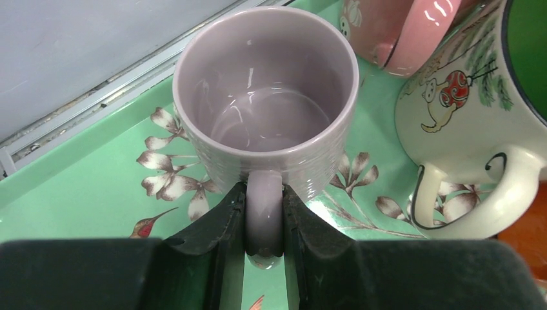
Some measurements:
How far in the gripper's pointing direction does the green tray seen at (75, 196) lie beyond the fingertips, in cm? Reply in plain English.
The forward offset of the green tray seen at (75, 196) from the gripper's fingertips along the gripper's axis is 3.7 centimetres.
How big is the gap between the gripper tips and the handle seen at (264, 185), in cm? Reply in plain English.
Measured at the fingertips, my distance to the handle seen at (264, 185) is 3.0 centimetres.
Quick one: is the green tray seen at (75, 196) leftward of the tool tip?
Yes.
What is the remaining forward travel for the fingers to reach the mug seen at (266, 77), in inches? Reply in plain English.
Counting only the direction the gripper points, the mug seen at (266, 77) is ahead of the jaw tips by 2.6 inches.
